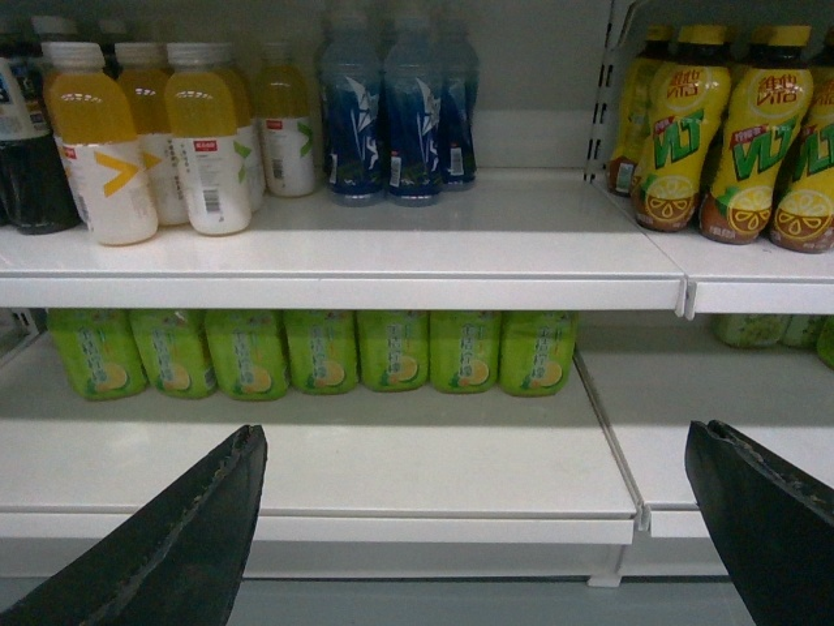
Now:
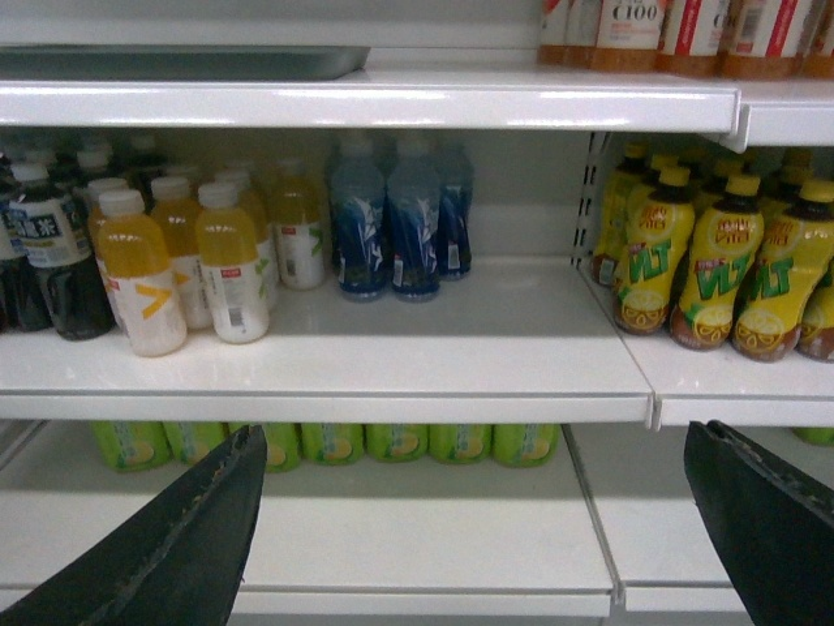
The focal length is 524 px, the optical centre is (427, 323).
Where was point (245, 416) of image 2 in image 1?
[220, 301]
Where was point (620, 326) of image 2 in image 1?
[643, 224]
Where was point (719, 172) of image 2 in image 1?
[758, 38]
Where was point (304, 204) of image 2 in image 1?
[292, 95]
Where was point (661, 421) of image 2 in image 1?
[695, 308]
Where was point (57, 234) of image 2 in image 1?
[7, 100]
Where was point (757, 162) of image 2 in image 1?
hidden
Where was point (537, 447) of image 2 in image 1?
[548, 372]
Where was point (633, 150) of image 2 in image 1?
[656, 32]
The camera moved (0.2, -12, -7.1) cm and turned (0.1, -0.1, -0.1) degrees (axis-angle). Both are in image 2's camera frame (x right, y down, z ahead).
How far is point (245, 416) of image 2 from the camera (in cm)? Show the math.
In image 1: (220, 301)
Lens distortion: small
With the camera's turn undone = (220, 301) rotated by (-0.1, 0.1, 0.1) degrees = (221, 302)
Shift in y = 302 - 416 = -114 px
Pixels from centre = 302 - 323 = -21 px
Depth = (focal length · move down - pixels from centre · move ahead) / shift = (524 · (-12) - (-21) · (-7.1)) / (-114) = (-6288 - 149.1) / (-114) = -6437.1 / (-114) = 56.5 cm
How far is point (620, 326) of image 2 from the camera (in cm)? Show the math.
In image 1: (643, 224)
Lens distortion: small
With the camera's turn undone = (643, 224) rotated by (-0.1, 0.1, 0.1) degrees = (644, 225)
Shift in y = 225 - 326 = -101 px
Pixels from centre = 225 - 323 = -98 px
Depth = (focal length · move down - pixels from centre · move ahead) / shift = (524 · (-12) - (-98) · (-7.1)) / (-101) = (-6288 - 695.8) / (-101) = -6983.8 / (-101) = 69.1 cm
